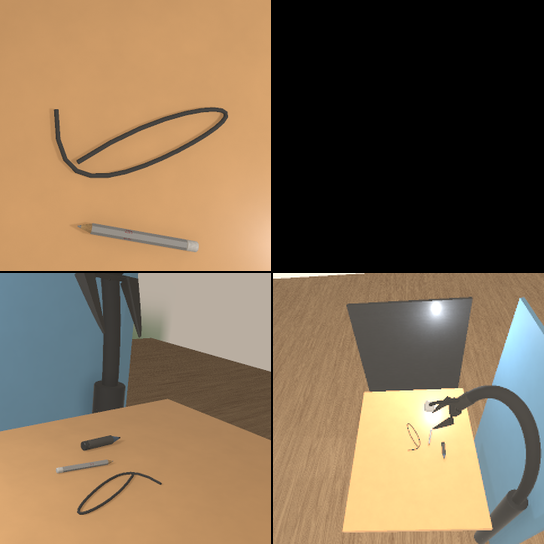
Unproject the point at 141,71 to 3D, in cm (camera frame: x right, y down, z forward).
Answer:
(0.6, -6.5, 39.3)

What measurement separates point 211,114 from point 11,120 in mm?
199

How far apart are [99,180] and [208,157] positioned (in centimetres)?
11.1

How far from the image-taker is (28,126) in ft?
1.163

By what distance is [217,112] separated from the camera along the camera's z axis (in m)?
0.403

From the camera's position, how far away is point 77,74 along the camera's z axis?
1.235 ft

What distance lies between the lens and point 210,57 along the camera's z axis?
0.414 metres

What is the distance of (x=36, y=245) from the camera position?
33.5 centimetres

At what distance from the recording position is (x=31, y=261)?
0.331 m

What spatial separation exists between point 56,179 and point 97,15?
0.569 ft

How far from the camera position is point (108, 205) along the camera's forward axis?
0.357 m

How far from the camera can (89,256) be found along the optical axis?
1.127 ft

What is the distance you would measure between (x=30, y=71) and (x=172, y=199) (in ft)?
0.605

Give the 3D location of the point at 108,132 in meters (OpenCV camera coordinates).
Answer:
(-0.026, -0.003, 0.372)

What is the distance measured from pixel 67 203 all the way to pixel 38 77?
0.124 m

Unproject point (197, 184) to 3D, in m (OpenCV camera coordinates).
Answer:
(0.060, 0.048, 0.381)

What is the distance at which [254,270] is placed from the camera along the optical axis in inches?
14.83

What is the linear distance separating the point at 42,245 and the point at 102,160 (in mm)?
94
